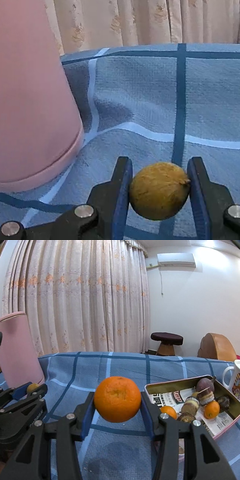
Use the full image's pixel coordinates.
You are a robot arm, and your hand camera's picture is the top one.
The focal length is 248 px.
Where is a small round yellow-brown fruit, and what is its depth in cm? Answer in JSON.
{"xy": [158, 195], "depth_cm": 9.7}
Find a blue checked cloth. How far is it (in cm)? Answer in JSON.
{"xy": [235, 98], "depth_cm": 25.4}
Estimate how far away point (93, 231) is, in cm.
7.1
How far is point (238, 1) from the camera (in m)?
2.033
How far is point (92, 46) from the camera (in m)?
1.116
